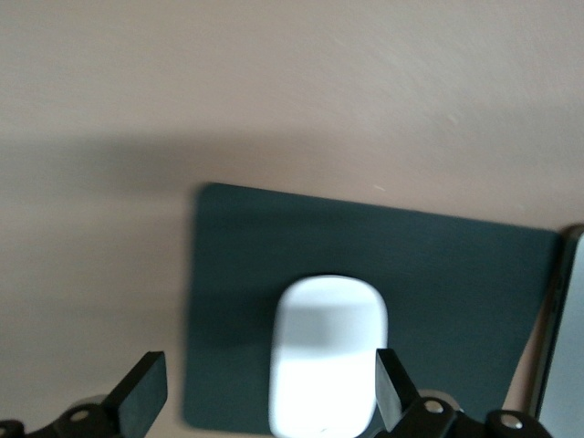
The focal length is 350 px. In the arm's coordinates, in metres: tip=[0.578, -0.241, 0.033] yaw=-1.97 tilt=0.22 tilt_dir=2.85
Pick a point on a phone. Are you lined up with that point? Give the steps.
Phone: pixel (557, 405)
Where the gripper would land: (275, 307)
Error right in the image: about 0.173 m
Error up in the image: about -0.069 m
Image right, in the arm's axes = (cos(yaw), sin(yaw)) = (cos(-1.97), sin(-1.97)) = (-0.389, -0.921)
Image up, in the arm's axes = (-sin(yaw), cos(yaw)) = (0.921, -0.389)
Move = error right * image right + error up * image up = 0.173 * (-0.389, -0.921) + (-0.069) * (0.921, -0.389) = (-0.131, -0.132) m
New position = tip + move = (0.578, -0.241) + (-0.131, -0.132) = (0.447, -0.373) m
Length of the move = sqrt((-0.131)^2 + (-0.132)^2) = 0.186 m
Lined up (within 0.02 m)? 0.186 >= 0.02, so no
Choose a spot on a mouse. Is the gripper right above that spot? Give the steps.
Mouse: pixel (331, 317)
Where the gripper would land: (275, 307)
Error right in the image: about 0.030 m
Error up in the image: about 0.005 m, ignoring height (the point only appears below the landing spot because of the viewpoint)
Image right, in the arm's axes = (cos(yaw), sin(yaw)) = (cos(-1.97), sin(-1.97)) = (-0.389, -0.921)
Image up, in the arm's axes = (-sin(yaw), cos(yaw)) = (0.921, -0.389)
Move = error right * image right + error up * image up = 0.030 * (-0.389, -0.921) + 0.005 * (0.921, -0.389) = (-0.007, -0.030) m
New position = tip + move = (0.578, -0.241) + (-0.007, -0.030) = (0.571, -0.271) m
Length of the move = sqrt((-0.007)^2 + (-0.030)^2) = 0.031 m
Lined up (within 0.02 m)? 0.031 >= 0.02, so no
